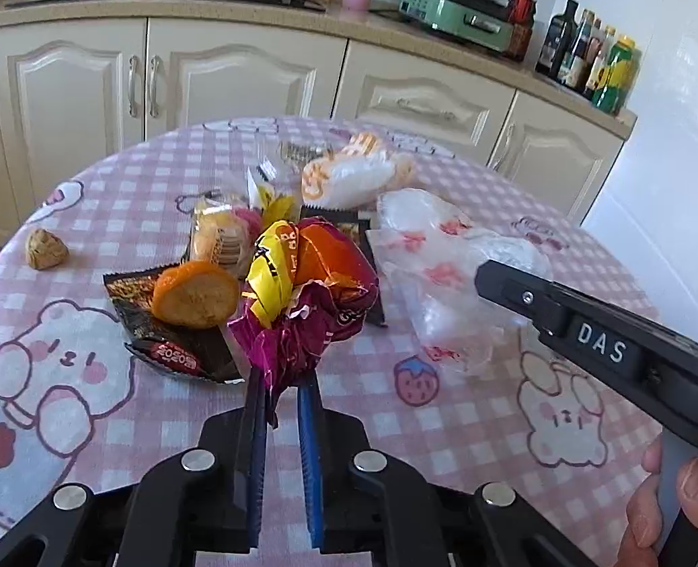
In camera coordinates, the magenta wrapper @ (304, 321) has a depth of 11 cm.
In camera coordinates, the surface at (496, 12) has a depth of 79 cm.
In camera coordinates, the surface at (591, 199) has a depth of 106 cm.
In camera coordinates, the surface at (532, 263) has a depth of 20 cm.
